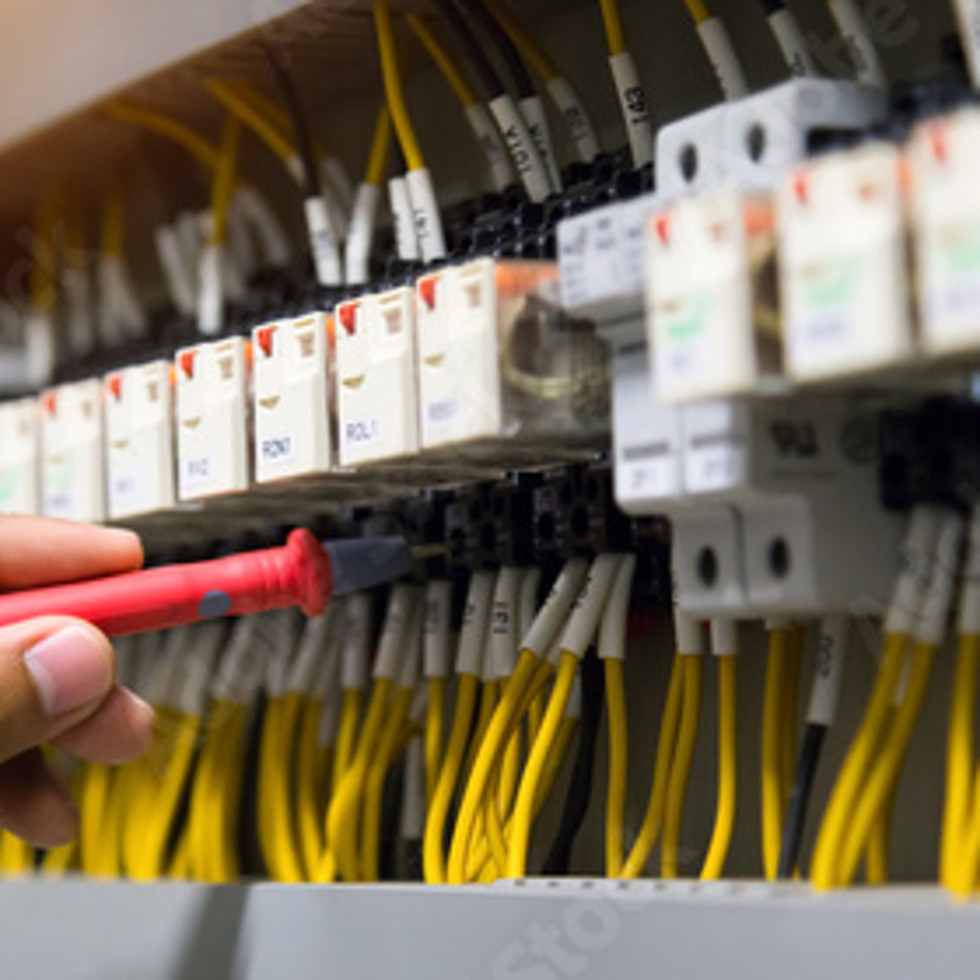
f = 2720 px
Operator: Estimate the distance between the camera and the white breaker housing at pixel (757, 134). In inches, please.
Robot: 16.8 inches
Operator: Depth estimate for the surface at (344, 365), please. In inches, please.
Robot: 18.7 inches
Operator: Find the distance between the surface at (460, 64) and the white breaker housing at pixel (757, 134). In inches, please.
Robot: 4.0 inches
